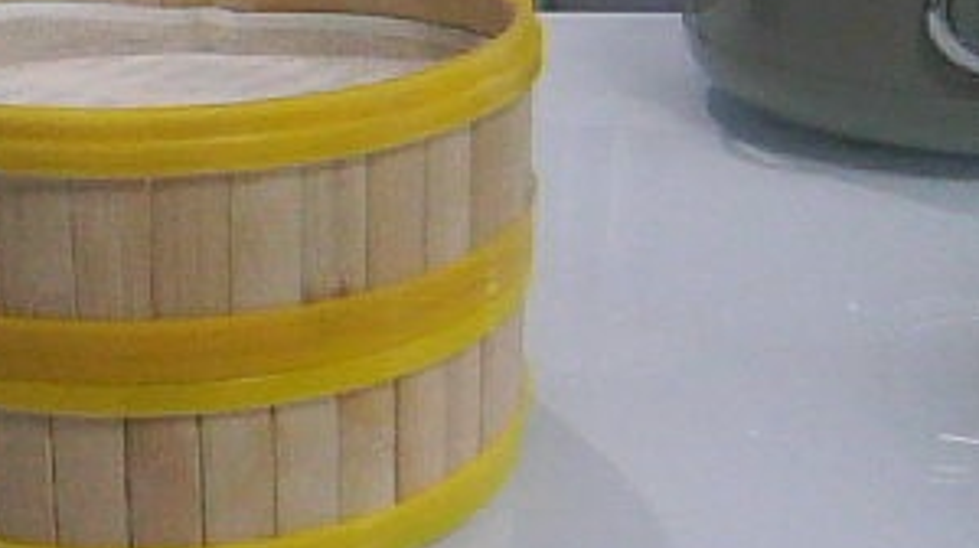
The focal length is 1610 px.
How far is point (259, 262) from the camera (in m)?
0.374
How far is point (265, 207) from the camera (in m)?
0.369
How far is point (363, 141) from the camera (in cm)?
37.3
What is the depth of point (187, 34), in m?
0.556
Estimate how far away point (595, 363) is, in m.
0.532
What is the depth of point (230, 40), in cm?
55.4
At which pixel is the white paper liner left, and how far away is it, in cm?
(47, 50), 54.1 cm
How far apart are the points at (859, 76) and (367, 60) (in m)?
0.259
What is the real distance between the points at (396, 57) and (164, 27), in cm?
8.6
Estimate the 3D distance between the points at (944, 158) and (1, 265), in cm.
48.1
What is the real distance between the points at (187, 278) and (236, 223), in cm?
1.7
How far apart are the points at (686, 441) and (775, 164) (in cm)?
27.1
